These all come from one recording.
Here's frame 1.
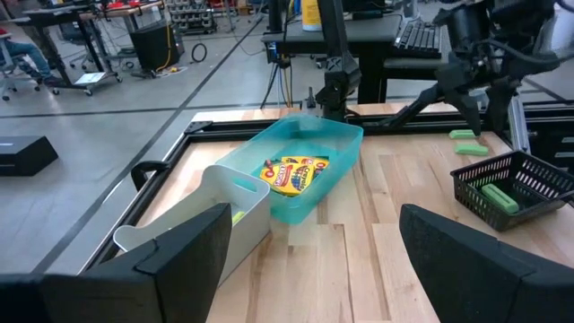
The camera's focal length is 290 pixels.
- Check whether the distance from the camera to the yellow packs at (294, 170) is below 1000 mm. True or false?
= True.
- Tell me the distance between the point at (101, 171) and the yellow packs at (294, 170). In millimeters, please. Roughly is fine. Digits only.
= 2146
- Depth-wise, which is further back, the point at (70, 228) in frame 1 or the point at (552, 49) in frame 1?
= point at (70, 228) in frame 1
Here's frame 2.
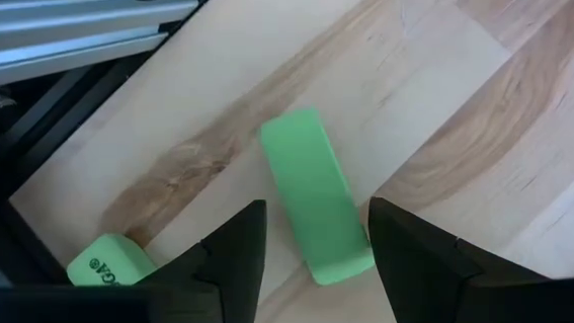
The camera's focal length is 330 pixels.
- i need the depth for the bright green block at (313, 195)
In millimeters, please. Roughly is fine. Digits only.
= 100
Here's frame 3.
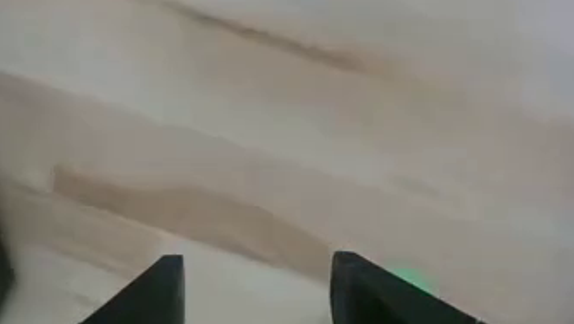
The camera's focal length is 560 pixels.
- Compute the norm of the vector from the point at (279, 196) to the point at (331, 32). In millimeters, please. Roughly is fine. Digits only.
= 61
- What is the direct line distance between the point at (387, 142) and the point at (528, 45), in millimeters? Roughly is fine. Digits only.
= 51
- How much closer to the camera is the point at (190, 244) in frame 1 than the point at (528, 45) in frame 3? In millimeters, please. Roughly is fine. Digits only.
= 110
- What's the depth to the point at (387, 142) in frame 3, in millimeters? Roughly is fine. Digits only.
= 198
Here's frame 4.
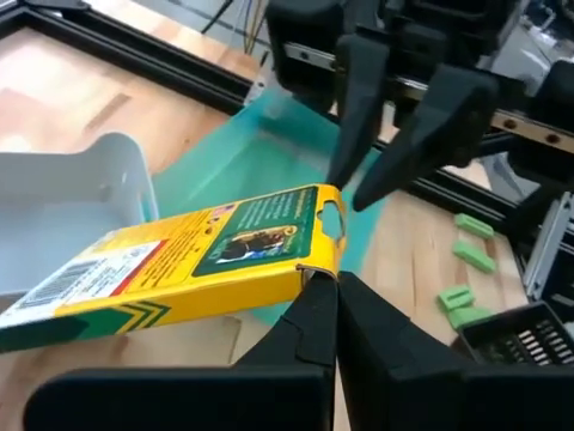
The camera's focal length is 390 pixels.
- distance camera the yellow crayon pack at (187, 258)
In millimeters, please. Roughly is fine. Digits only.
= 106
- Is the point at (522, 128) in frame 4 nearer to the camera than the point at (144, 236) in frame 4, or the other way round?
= point at (144, 236) in frame 4
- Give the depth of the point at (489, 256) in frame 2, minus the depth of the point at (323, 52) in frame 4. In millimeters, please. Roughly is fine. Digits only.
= -158
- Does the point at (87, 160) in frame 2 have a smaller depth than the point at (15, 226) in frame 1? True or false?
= True.
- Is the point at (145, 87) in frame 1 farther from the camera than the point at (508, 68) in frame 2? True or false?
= True.
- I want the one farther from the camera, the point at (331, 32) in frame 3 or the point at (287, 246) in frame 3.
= point at (287, 246) in frame 3
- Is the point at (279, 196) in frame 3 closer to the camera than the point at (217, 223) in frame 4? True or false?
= False.
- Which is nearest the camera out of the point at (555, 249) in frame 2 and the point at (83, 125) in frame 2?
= point at (555, 249) in frame 2
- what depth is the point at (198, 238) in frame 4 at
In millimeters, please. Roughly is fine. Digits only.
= 118
